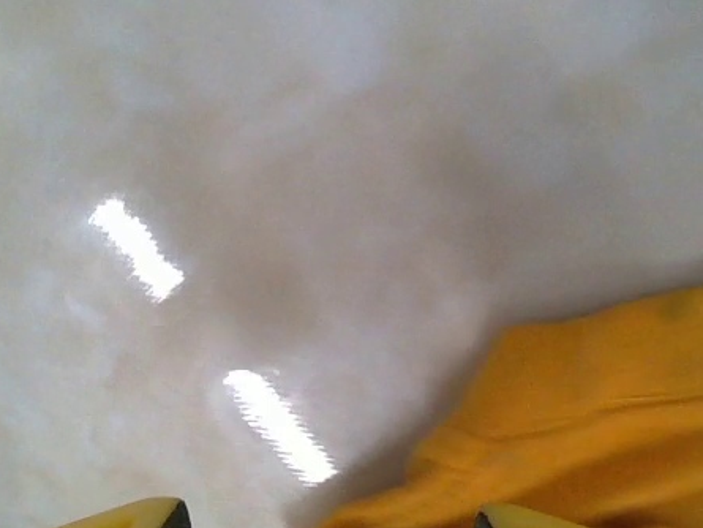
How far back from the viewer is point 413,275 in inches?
4.62

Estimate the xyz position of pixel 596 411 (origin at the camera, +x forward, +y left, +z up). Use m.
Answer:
(0.115, -0.045, -0.027)

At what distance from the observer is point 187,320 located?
0.397 ft

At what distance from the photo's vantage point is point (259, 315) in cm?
12.0

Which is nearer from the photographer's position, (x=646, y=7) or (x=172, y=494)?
(x=646, y=7)

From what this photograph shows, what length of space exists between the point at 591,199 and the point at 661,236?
0.58 inches

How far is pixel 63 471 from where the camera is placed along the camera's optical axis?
131 mm

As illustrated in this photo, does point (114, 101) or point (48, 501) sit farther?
point (48, 501)

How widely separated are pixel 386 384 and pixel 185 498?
0.170ft

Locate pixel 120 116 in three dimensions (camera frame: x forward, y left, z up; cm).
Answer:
(11.1, 4.1, 2.6)

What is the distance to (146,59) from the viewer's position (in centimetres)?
10.8

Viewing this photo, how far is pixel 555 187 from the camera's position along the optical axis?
0.369ft

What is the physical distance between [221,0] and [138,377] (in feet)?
0.24

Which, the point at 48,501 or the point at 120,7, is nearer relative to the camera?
the point at 120,7

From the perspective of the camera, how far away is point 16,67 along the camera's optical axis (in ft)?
0.36

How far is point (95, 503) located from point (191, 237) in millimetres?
66

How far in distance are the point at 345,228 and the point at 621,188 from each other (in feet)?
0.16

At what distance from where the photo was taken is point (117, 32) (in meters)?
0.11

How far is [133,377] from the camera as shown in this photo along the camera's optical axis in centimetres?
12.4

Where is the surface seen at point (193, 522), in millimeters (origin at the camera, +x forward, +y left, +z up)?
(133, 35, -58)
